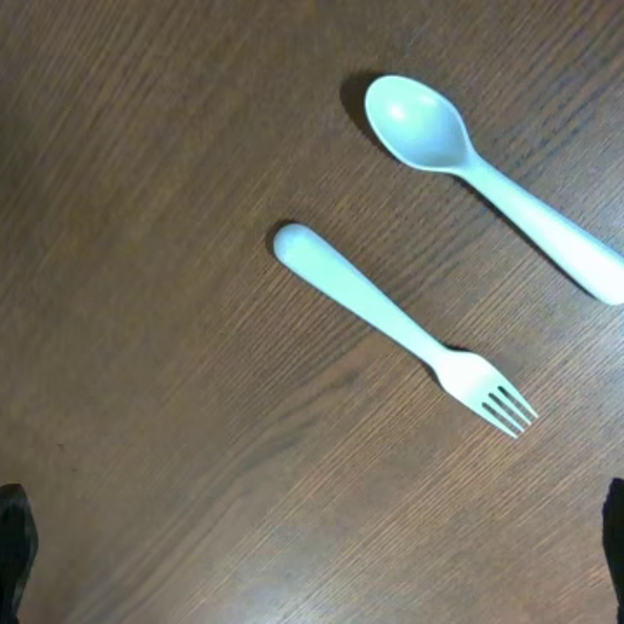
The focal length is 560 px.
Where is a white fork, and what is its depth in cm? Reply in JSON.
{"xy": [468, 375], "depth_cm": 29.2}
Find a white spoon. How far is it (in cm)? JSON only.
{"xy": [415, 118], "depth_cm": 25.7}
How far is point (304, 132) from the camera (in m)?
0.272
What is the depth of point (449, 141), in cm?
25.9
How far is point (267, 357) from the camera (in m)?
0.305
